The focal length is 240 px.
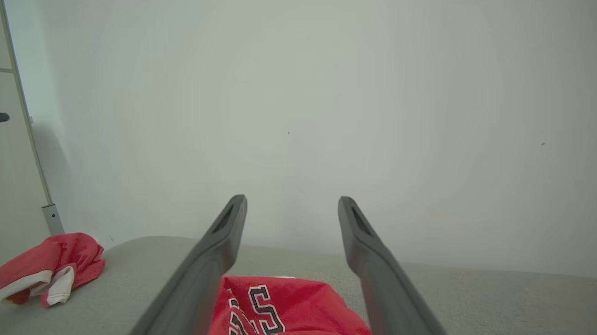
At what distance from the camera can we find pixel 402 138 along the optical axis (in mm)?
536

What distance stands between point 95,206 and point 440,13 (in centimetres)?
130.4

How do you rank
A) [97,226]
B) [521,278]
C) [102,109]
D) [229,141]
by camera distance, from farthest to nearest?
[97,226]
[102,109]
[229,141]
[521,278]

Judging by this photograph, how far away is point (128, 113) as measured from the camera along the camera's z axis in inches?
30.10

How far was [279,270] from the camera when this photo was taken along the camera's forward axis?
39.7cm

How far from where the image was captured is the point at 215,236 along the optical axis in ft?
0.265

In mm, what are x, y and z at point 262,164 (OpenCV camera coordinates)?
(-101, -7, 657)

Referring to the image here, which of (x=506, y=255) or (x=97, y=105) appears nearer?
(x=506, y=255)

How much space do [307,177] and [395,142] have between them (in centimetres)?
23.2

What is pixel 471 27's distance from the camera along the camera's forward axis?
1.495 feet

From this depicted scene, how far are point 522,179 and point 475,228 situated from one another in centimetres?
14.0

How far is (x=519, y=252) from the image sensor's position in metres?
0.513

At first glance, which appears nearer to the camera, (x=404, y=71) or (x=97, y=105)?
(x=404, y=71)

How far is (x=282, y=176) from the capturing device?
25.46 inches

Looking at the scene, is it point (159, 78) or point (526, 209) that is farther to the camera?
point (159, 78)

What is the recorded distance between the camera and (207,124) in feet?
2.242

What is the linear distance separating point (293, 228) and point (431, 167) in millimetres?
386

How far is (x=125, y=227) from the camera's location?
895mm

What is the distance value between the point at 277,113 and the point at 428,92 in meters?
0.351

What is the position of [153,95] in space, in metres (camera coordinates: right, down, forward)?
(-0.453, -0.225, 0.718)

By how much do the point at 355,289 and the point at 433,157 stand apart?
34.8 centimetres

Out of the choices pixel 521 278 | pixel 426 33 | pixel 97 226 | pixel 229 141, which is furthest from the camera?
pixel 97 226

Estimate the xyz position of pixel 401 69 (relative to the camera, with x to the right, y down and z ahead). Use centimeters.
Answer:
(22.2, -21.2, 50.9)
